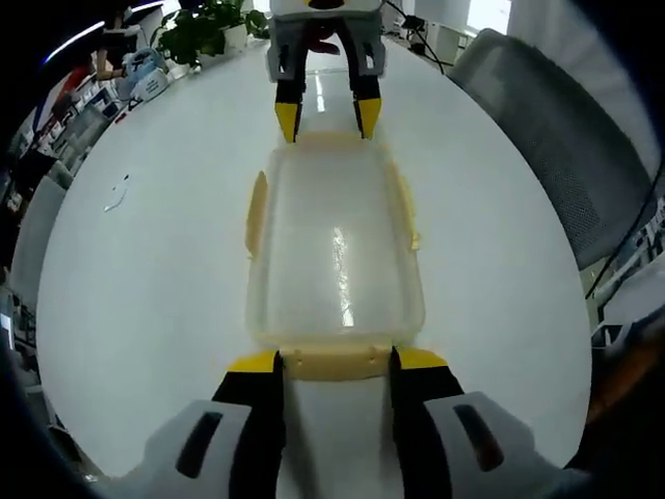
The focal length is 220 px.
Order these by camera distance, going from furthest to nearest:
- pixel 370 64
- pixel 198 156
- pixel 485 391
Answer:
pixel 198 156 → pixel 370 64 → pixel 485 391

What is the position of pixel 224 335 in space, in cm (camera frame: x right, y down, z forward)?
(-7.6, 5.8, 12.7)

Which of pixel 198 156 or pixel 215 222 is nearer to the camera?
pixel 215 222

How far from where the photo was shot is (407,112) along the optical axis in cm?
22.5

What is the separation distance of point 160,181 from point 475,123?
1.387ft

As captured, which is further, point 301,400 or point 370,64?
point 370,64

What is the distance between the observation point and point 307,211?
165 mm

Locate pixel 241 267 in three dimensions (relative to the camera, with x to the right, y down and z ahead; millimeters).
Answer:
(-68, 13, 147)

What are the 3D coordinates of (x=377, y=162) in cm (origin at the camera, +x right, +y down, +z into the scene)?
(3.7, -7.7, 18.4)

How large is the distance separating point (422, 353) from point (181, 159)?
0.309 m

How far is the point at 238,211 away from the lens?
0.549 ft

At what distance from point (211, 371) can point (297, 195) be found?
0.149 m

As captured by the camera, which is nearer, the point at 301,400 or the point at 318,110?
the point at 301,400

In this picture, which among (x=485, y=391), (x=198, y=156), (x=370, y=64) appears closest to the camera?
(x=485, y=391)

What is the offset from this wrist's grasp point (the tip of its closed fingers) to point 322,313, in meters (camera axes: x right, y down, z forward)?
(-0.006, -0.011, 0.008)

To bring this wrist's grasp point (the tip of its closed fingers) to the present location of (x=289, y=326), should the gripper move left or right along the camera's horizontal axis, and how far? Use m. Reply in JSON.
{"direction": "left", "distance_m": 0.027}

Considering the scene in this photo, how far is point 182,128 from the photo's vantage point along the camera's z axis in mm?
246

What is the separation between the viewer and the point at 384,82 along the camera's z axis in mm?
268

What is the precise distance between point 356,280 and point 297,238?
51mm

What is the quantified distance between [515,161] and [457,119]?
98mm

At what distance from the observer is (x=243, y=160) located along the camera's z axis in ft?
0.636

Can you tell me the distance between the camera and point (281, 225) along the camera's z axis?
0.160m

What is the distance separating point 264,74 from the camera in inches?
12.12

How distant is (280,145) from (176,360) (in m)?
0.215

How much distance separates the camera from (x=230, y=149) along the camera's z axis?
0.204 meters

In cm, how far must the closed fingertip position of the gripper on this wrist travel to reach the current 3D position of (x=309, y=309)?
2.2

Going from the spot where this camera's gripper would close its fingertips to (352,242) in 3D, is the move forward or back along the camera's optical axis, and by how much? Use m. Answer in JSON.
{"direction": "forward", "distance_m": 0.028}
